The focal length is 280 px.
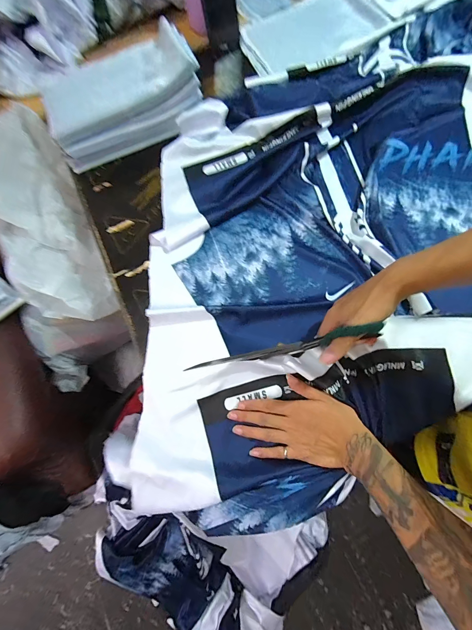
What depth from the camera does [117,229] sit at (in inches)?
21.51

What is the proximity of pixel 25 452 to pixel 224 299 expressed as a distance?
485 mm

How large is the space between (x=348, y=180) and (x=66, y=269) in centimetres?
62.5

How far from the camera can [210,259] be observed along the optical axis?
1.725ft

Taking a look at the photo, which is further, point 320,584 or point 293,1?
point 320,584

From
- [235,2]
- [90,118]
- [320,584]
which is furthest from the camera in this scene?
[320,584]

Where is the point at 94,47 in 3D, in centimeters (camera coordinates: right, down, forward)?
(-31.6, -59.9, 63.7)

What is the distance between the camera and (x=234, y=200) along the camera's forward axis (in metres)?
0.543

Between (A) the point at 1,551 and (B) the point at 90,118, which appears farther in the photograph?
(A) the point at 1,551

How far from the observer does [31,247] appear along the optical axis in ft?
2.070

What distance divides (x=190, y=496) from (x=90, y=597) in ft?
3.861

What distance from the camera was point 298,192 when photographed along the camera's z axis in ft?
1.776

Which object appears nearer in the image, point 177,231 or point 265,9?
point 177,231

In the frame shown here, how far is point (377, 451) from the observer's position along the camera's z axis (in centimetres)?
37.2

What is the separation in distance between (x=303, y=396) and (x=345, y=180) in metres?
0.412

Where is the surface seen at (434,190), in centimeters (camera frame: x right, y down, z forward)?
(37.2, -23.3, 53.3)

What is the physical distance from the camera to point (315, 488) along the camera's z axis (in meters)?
0.417

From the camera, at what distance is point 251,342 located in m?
0.477

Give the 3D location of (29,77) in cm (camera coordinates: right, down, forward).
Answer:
(-45.1, -51.6, 61.9)

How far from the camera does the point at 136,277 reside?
525 millimetres

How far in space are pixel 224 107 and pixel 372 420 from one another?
2.046 ft

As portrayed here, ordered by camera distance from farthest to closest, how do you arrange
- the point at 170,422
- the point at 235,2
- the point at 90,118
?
the point at 235,2
the point at 90,118
the point at 170,422

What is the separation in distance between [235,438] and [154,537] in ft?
1.553
